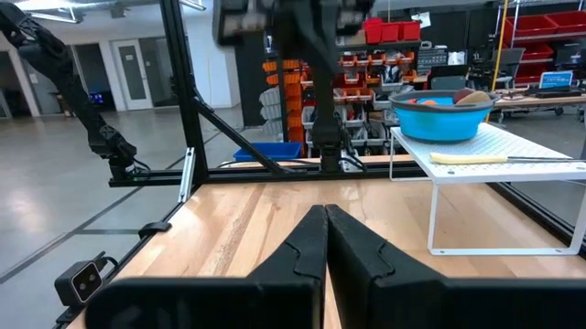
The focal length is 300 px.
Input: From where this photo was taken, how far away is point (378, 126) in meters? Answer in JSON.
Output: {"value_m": 2.35}
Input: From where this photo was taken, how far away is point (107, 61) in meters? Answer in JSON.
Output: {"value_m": 4.78}
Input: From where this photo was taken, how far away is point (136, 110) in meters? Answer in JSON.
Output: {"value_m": 5.26}
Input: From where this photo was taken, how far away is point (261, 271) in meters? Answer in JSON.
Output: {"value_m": 0.06}
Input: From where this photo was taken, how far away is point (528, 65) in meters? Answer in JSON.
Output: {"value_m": 3.79}
